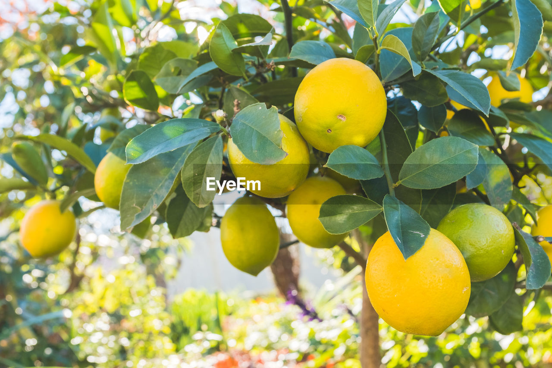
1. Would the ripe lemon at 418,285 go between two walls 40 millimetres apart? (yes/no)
No.
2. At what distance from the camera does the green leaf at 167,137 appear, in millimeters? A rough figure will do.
374 millimetres.
